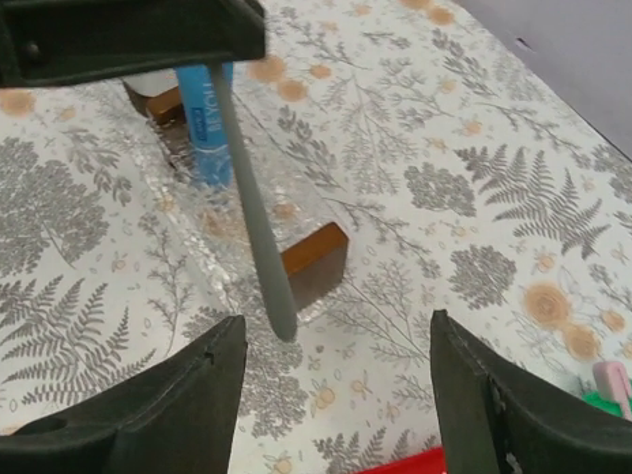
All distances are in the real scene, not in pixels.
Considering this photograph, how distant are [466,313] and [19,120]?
44.8 centimetres

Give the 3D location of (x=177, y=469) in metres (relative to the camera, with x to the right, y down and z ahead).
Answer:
(-0.023, 0.039, 0.088)

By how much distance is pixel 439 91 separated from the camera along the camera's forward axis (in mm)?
552

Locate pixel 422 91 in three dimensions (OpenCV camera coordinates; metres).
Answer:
(0.111, -0.149, 0.552)

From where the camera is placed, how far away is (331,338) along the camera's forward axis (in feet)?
1.39

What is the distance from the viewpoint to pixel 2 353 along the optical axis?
41.4 centimetres

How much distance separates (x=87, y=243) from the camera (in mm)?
460

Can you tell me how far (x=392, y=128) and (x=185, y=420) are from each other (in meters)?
0.47

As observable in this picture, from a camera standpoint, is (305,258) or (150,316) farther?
(150,316)

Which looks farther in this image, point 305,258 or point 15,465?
point 305,258

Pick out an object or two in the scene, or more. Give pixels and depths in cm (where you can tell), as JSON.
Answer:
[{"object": "grey toothbrush", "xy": [249, 199], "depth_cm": 23.3}, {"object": "clear tray", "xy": [226, 245]}, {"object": "blue toothpaste", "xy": [204, 128], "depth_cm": 40.3}]

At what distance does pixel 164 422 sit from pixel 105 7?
134 millimetres

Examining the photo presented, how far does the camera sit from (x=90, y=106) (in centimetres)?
53.1

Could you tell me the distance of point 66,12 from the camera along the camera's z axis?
162mm

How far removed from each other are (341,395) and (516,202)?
24.3 centimetres

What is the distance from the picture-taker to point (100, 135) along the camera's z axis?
515 mm

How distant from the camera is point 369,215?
47.9 centimetres
